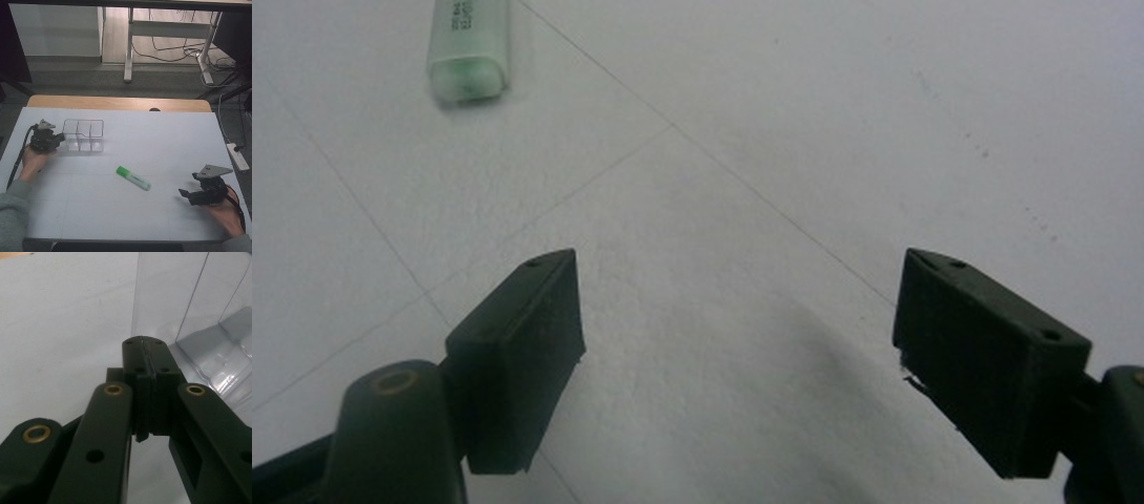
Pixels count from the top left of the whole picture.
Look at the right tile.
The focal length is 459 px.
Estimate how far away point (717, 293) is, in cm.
13.1
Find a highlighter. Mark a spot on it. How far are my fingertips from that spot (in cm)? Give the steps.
Where the fingertips would meet: at (734, 277), depth ≈ 11.2 cm
Highlighter: at (466, 46), depth ≈ 15.1 cm
Ahead = object depth − fingertip depth = 15.1 − 11.2 = 3.9 cm
Right of the fingertips ≈ -8.5 cm
Down from the fingertips ≈ -7.5 cm
Total distance = √(ahead² + right² + down²) = √(3.9² + (-8.5)² + (-7.5)²) = 12.0 cm
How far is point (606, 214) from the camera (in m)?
0.141
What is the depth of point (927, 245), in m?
0.141
